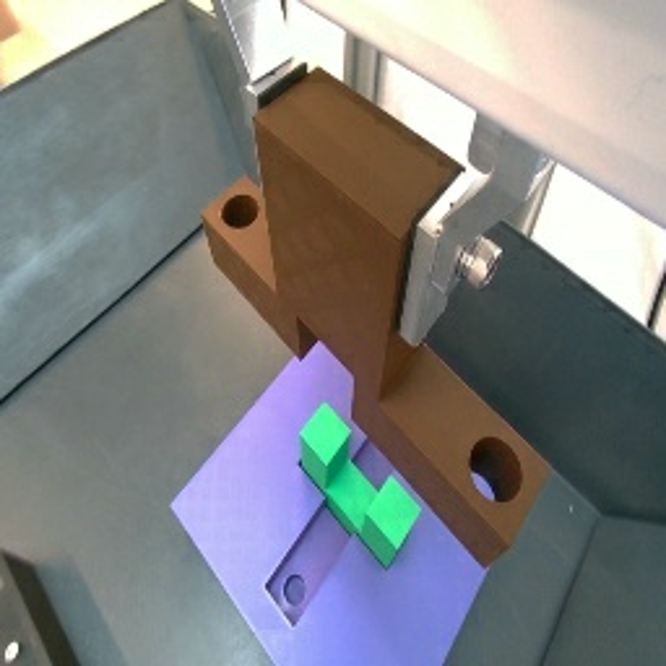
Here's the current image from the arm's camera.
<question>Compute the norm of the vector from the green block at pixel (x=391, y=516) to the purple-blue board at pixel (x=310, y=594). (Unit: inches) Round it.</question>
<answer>4</answer>
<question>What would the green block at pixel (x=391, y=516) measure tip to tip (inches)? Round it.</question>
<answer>2</answer>
